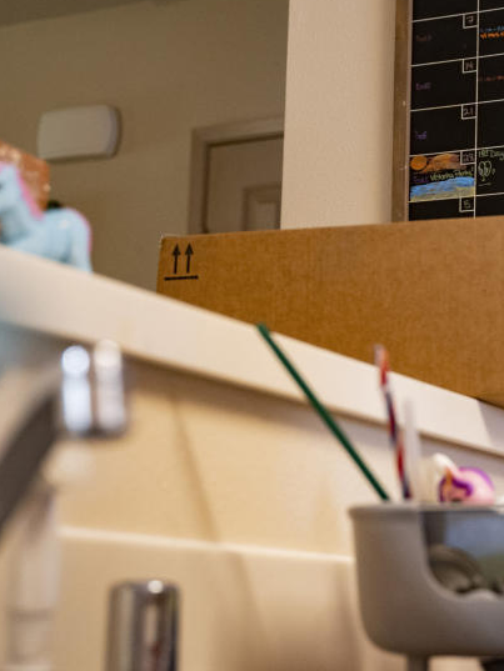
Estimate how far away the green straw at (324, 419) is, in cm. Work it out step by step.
Edges: (257, 324), (389, 501)
True size ≈ 13.8 cm
Size in pixels = √((389 - 257)² + (501 - 324)²) = 221 px
Focal length ≈ 1300 px
Depth = focal length · true size / size in pixels = 1300 · 13.8 / 221 = 81.2 cm
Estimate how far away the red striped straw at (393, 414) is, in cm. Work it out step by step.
Edges: (379, 346), (409, 501)
True size ≈ 9.8 cm
Size in pixels = √((409 - 379)² + (501 - 346)²) = 158 px
Depth = focal length · true size / size in pixels = 1300 · 9.8 / 158 = 80.6 cm
